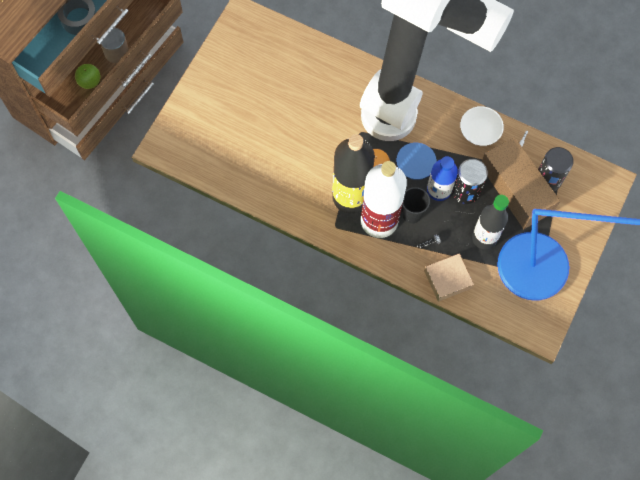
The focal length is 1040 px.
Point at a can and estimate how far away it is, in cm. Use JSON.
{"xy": [556, 166], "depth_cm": 235.6}
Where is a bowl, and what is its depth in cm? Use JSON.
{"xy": [482, 126], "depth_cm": 252.0}
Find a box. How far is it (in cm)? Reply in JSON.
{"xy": [519, 181], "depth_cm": 239.5}
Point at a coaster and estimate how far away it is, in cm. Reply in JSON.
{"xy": [416, 160], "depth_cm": 248.8}
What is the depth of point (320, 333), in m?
2.138
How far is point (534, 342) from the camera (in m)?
2.345
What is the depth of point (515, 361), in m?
3.229
